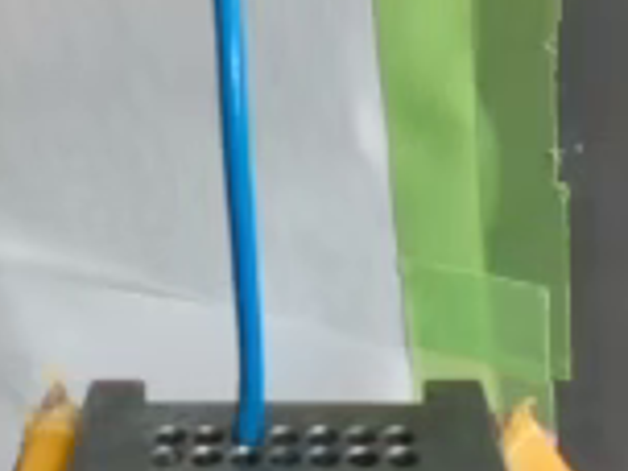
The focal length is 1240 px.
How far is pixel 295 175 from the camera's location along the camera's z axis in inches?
12.40

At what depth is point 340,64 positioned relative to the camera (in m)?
0.289

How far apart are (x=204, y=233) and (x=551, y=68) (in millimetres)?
125

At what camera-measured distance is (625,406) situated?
289 millimetres

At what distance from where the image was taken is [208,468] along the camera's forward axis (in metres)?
0.113

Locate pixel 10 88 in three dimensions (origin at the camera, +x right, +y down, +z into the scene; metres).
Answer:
(-0.093, -0.045, 0.378)

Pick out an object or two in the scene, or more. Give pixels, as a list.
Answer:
- cable (229, 105)

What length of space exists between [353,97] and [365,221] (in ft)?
0.108

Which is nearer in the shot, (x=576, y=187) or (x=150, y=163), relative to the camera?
(x=576, y=187)

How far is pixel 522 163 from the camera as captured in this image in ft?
0.895

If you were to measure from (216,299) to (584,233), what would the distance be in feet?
0.405

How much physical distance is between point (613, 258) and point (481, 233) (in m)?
0.031

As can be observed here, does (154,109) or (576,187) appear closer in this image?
(576,187)

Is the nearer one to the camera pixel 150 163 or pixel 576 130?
pixel 576 130

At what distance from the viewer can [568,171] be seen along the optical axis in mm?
268

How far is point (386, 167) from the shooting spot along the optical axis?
0.966 feet

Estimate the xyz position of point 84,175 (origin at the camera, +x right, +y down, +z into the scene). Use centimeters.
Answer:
(-6.9, -1.8, 37.5)

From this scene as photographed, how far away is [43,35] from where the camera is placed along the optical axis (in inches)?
13.98
